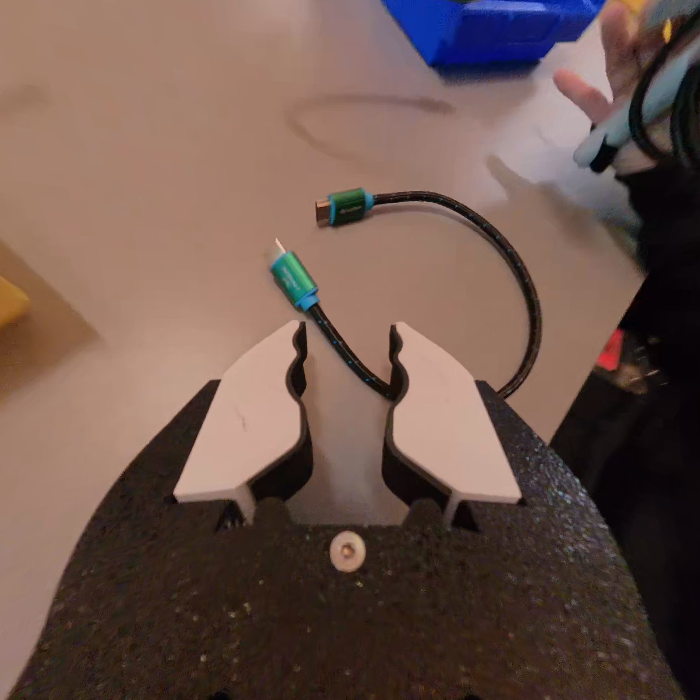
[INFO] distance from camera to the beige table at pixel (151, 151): 19 cm
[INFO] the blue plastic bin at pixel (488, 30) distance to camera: 27 cm
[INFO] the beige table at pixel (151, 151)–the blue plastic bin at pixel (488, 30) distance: 32 cm
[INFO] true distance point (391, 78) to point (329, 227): 19 cm
